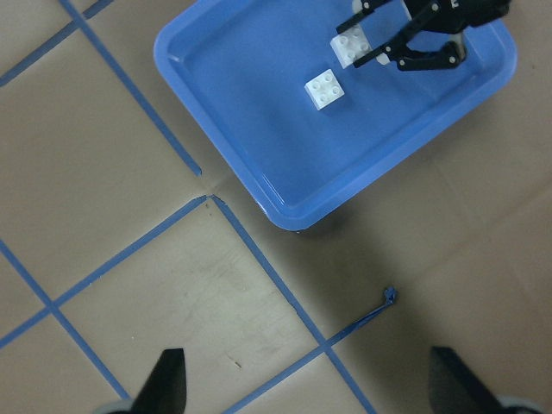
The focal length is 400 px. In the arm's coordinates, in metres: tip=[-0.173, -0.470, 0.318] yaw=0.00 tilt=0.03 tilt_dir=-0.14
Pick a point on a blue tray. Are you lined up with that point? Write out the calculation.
Blue tray: at (238, 60)
Going straight down, the gripper lands at: (282, 231)
Gap right in the image ≈ -0.048 m
Gap up in the image ≈ 0.193 m
Image right, in the arm's axes = (cos(yaw), sin(yaw)) = (cos(0.00), sin(0.00)) = (1.000, 0.000)
Image up, in the arm's axes = (-sin(yaw), cos(yaw)) = (0.000, 1.000)
Move = gap right · image right + gap up · image up = -0.048 · (1.000, 0.000) + 0.193 · (0.000, 1.000) = (-0.048, 0.193) m
Target = tip + move = (-0.173, -0.470) + (-0.048, 0.193) = (-0.221, -0.277) m
Distance to move = √((-0.048)² + 0.193²) = 0.199 m
Lined up (within 0.02 m)? 0.199 ≥ 0.02, so no
